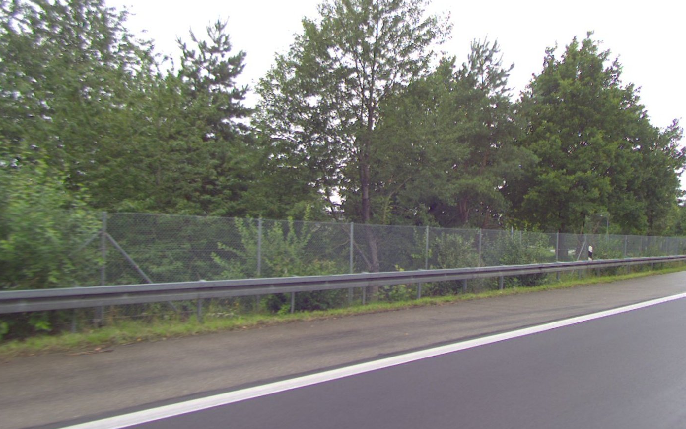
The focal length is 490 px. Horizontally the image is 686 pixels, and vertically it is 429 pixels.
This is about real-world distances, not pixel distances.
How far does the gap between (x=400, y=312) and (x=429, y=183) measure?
835 cm

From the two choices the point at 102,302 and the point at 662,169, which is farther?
the point at 662,169

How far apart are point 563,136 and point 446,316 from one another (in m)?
20.8

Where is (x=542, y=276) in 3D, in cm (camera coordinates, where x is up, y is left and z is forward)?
(-214, -713, 1703)

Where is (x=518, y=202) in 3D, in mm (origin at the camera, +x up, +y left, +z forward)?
(704, -10710, 29331)

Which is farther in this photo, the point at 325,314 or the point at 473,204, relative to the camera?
the point at 473,204

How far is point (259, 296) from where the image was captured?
33.4 ft

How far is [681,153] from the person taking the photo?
3415 centimetres

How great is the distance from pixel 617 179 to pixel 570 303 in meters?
18.9

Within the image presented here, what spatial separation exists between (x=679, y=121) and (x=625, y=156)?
11287 mm

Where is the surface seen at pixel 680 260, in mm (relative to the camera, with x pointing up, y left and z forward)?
(-2703, -20788, 29091)

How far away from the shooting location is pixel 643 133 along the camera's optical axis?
29851 millimetres

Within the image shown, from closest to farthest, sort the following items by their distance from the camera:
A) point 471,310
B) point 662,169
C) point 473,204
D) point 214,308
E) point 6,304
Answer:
point 6,304, point 214,308, point 471,310, point 473,204, point 662,169

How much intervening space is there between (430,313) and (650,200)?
97.5 feet

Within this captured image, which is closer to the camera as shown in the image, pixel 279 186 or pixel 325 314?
pixel 325 314

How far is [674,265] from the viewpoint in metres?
26.2

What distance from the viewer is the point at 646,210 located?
31.5 meters

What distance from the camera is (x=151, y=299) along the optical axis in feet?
26.5

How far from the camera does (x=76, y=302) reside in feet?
24.4

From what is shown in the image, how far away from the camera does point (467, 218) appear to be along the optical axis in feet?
72.0

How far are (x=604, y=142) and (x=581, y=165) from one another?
1719mm

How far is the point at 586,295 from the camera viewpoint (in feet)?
43.9

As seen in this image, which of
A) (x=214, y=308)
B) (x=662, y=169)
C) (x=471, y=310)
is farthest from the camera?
(x=662, y=169)
